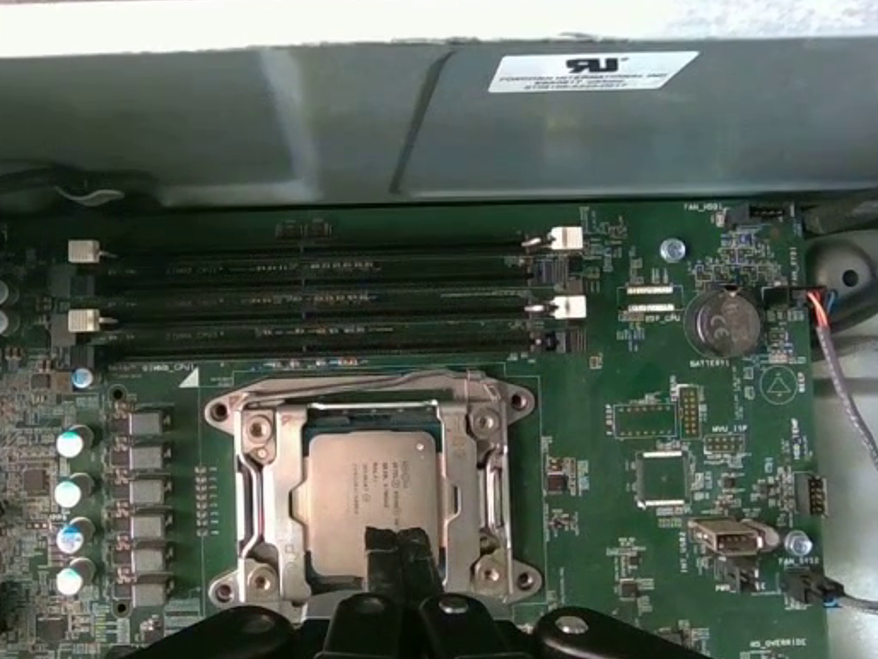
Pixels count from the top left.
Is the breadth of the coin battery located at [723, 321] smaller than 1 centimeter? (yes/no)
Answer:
No
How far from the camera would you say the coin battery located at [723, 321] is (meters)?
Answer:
Looks like 0.210 meters.
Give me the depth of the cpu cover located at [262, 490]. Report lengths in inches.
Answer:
Estimated at 8.1 inches.
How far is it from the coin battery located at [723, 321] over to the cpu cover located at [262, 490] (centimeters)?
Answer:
My estimate is 15.3 centimeters.
